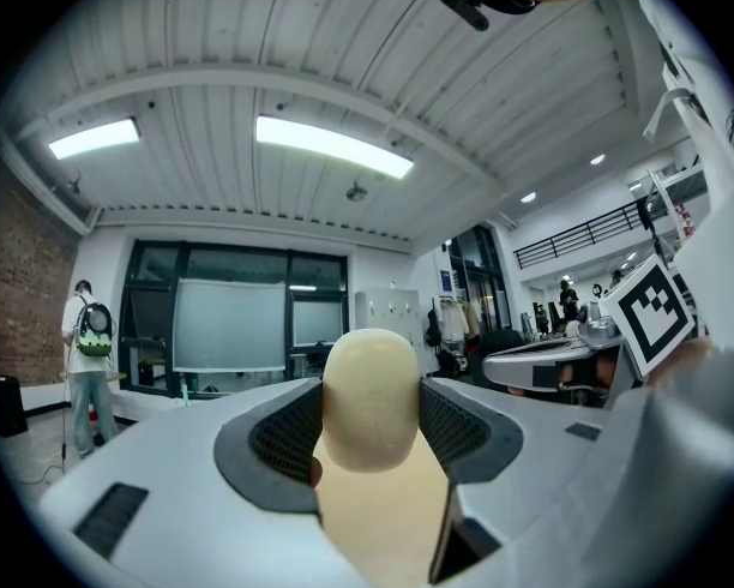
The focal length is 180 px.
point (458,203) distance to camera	2.2 m.
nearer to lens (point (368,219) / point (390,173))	Point (390,173).
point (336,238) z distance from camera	2.7 m.
